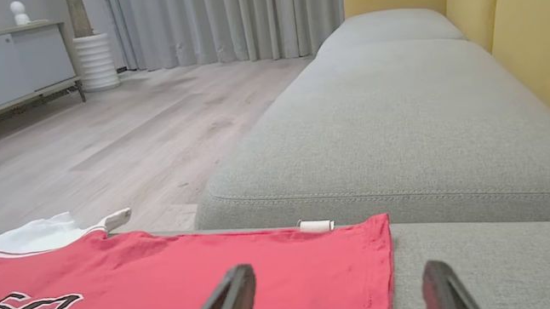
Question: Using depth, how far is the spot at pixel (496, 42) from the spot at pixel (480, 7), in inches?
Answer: 8.9

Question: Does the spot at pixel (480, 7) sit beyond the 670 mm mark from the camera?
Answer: Yes

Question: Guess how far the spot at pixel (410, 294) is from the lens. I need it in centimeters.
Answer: 25.2

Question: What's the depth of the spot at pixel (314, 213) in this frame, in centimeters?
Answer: 51.3

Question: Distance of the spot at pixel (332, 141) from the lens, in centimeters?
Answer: 60.5

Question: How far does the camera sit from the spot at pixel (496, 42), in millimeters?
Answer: 1291

